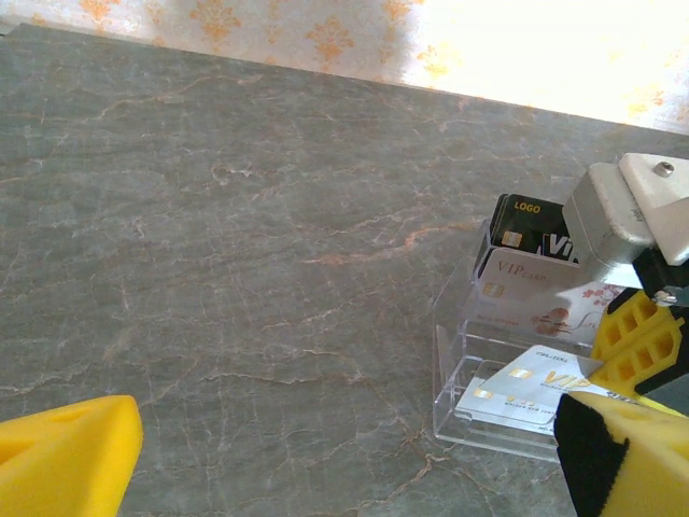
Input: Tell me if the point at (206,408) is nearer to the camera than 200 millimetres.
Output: No
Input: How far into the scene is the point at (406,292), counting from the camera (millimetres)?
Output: ~337 millimetres
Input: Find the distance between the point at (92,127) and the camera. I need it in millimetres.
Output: ~401 millimetres
